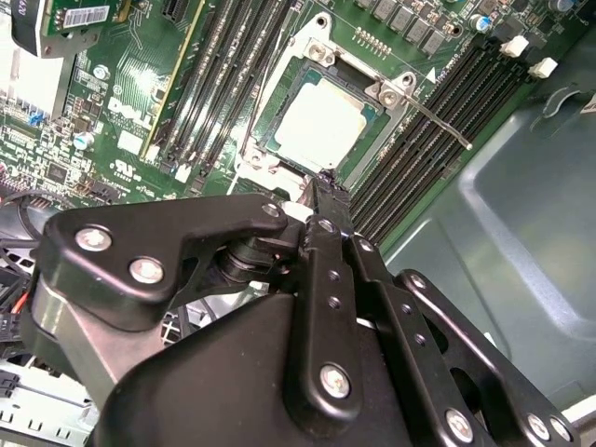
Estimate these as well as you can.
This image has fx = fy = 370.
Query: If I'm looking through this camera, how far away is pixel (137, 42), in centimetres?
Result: 19.6cm
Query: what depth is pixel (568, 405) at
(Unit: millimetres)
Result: 116mm
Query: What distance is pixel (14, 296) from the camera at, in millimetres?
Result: 215mm
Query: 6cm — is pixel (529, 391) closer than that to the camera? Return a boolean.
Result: false
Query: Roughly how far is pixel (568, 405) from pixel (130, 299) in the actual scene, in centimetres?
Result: 13.4cm
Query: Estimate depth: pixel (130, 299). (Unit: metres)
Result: 0.064m
